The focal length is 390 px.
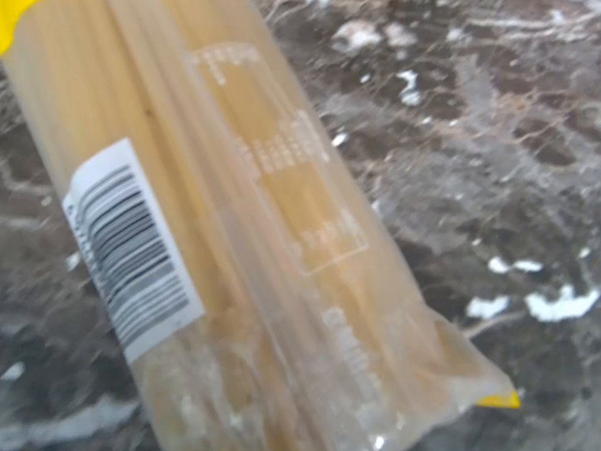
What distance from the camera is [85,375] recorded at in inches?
3.90

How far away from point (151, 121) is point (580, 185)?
0.13 meters

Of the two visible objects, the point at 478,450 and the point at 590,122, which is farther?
the point at 590,122

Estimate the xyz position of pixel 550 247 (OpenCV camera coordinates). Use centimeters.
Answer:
(7.4, 0.6, 12.8)

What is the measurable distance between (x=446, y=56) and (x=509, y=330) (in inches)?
3.45

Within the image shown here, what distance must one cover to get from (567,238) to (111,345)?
13.7 centimetres

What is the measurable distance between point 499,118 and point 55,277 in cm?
14.8

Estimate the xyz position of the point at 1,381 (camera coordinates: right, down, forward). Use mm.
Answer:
(-80, 39, 96)

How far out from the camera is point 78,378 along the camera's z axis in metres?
0.10

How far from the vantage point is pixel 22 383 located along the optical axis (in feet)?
0.32

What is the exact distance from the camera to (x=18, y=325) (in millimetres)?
100

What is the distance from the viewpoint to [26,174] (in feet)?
0.37

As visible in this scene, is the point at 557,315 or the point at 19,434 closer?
the point at 19,434

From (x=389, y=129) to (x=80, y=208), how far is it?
0.10 m

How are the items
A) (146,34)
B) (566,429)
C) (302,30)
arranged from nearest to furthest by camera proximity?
(146,34), (566,429), (302,30)

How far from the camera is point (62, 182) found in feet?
0.27

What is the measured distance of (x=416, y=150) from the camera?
0.13 meters

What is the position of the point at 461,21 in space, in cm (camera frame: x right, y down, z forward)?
(5.7, -6.9, 15.2)

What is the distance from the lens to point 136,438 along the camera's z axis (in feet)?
0.32

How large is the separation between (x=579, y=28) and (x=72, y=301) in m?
0.19

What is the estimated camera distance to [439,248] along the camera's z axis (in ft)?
0.41

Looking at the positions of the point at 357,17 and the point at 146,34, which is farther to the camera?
the point at 357,17

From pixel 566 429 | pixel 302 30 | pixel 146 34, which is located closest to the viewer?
pixel 146 34
